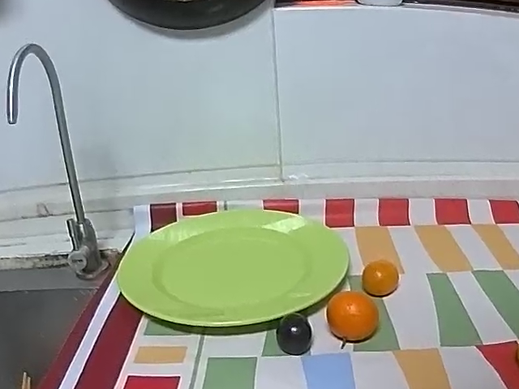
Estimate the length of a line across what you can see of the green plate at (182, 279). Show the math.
True span ≈ 21.6 cm
Edge pixels: (117, 269), (348, 269)
Apparent span = 348 - 117 = 231 px
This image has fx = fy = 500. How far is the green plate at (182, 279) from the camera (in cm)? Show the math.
Distance = focal length · true span / apparent span = 500 · 21.6 / 231 = 46.8 cm
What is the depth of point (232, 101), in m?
0.537
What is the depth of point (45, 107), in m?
0.537
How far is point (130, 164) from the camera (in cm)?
57.6
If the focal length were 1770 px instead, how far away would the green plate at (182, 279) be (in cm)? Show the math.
Distance = focal length · true span / apparent span = 1770 · 21.6 / 231 = 165.5 cm
